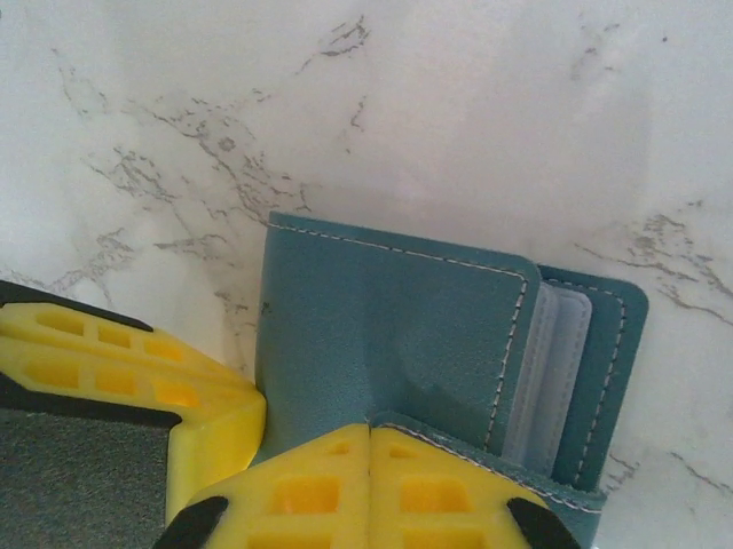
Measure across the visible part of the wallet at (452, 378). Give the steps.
Real span ≈ 8.7 cm
Endpoints: (257, 334), (617, 416)
Apparent span = √((617 - 257)² + (416 - 334)²) = 369 px
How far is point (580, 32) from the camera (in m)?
0.092
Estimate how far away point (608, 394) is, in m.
0.091
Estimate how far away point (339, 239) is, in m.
0.109
